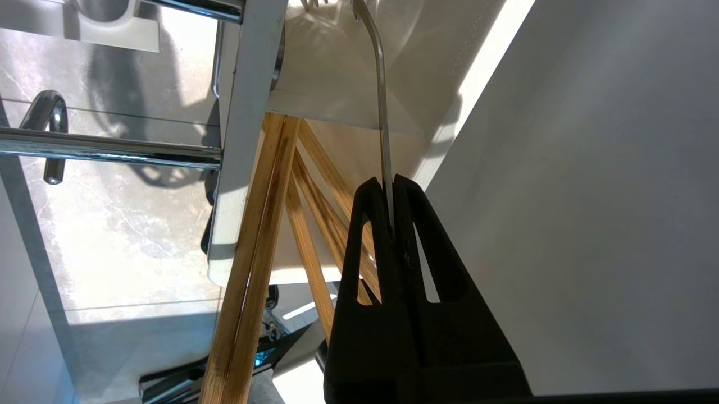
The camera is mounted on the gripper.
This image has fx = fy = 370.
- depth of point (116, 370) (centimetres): 110.1
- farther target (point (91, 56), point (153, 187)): point (153, 187)
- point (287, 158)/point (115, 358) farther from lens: point (115, 358)
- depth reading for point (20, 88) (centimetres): 56.8
